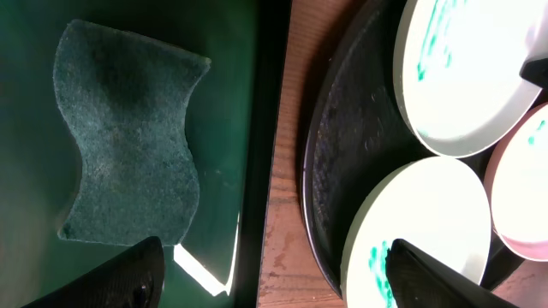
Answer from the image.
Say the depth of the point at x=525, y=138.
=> 28.9 cm
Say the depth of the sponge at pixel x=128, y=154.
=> 14.8 cm
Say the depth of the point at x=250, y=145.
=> 19.2 cm
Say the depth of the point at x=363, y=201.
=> 24.1 cm
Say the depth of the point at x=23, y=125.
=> 14.8 cm
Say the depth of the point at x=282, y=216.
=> 22.1 cm
